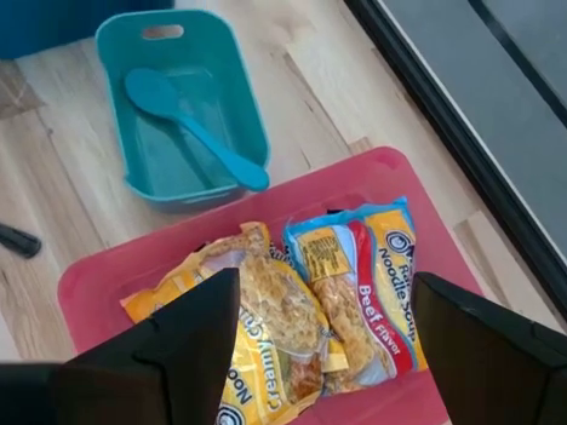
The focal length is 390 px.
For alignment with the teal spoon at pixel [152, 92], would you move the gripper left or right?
Left, that's it.
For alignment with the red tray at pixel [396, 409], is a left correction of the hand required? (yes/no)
no
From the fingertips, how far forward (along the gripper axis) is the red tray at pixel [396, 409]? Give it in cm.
14.1 centimeters forward.
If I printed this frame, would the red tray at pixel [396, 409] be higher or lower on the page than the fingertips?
In the frame, the red tray at pixel [396, 409] appears lower than the fingertips.
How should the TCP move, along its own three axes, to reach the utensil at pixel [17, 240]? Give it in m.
Shift 0.212 meters left, 0.059 meters down and 0.167 meters forward.
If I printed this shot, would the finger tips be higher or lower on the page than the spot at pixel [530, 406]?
The finger tips are higher in the shot.
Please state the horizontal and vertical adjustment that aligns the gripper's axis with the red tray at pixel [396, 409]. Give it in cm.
Go 7.3 centimeters right and 19.4 centimeters down.
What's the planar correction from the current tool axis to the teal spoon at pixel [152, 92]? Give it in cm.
Shift 13.1 centimeters left and 4.0 centimeters up.
